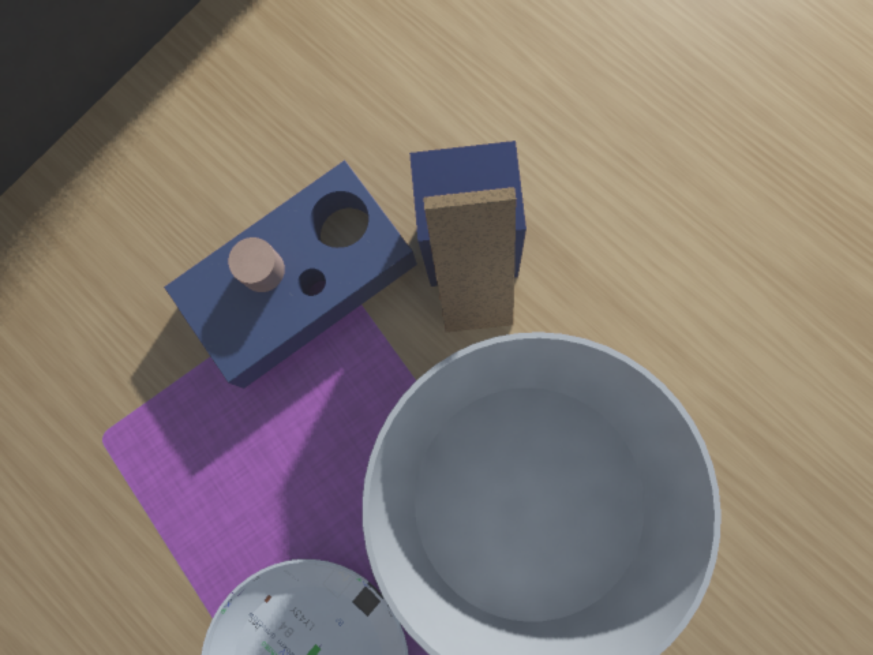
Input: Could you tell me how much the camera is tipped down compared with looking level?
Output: 79°
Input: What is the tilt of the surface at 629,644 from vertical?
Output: 7°
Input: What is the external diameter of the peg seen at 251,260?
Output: 3 centimeters
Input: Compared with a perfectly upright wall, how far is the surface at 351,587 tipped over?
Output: 58°
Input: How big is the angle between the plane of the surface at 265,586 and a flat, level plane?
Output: 32°
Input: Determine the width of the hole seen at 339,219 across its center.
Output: 4 centimeters
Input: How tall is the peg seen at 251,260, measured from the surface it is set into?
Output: 3 centimeters
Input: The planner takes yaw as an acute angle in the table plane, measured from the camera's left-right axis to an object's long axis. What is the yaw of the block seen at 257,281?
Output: 36°
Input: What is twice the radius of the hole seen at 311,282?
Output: 2 centimeters
